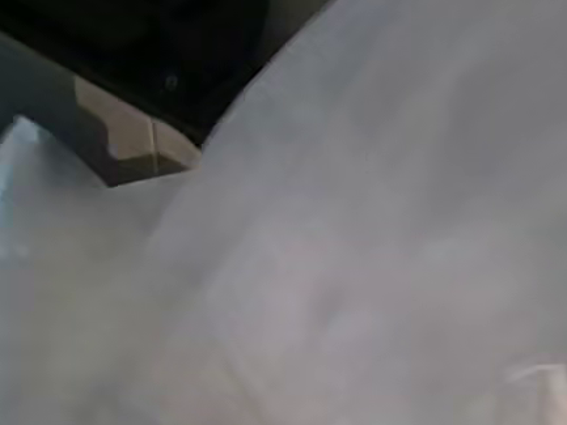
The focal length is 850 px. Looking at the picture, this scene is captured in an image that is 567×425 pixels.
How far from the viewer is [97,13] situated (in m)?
0.438

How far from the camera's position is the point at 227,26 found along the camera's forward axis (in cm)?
51.5

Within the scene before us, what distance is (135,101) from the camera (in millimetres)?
399

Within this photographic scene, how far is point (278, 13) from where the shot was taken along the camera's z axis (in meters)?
0.626

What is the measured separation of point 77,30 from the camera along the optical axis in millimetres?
423
